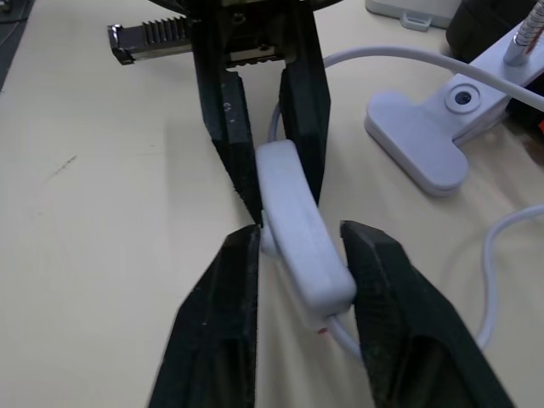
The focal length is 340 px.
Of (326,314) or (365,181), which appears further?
(365,181)

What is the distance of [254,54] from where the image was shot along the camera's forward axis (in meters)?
0.127

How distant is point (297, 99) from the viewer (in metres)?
0.114

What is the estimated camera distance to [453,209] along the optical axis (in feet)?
0.634

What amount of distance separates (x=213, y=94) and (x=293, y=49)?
0.033m

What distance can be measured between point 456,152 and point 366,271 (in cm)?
14.9

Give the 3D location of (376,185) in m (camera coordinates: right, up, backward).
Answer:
(0.064, 0.011, -0.195)

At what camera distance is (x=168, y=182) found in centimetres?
17.9

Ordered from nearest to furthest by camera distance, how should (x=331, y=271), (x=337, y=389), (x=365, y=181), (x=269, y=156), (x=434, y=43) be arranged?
(x=331, y=271) → (x=269, y=156) → (x=337, y=389) → (x=365, y=181) → (x=434, y=43)

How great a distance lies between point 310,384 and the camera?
0.141 metres

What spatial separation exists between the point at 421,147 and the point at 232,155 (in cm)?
13.3

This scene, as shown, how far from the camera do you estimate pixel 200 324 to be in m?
0.064

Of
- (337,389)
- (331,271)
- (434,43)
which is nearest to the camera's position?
(331,271)

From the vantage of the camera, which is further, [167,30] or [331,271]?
[167,30]

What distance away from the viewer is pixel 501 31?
218 millimetres

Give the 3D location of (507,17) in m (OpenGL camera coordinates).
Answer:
(0.155, 0.121, -0.214)

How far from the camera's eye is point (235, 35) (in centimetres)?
11.7

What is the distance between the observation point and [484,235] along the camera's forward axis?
0.611 ft

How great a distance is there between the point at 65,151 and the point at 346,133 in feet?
0.537

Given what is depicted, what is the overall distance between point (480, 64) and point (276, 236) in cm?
18.5

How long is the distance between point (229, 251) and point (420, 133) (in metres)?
0.164

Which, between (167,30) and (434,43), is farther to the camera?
(434,43)

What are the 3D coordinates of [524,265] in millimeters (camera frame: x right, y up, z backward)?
(139, -33, -179)
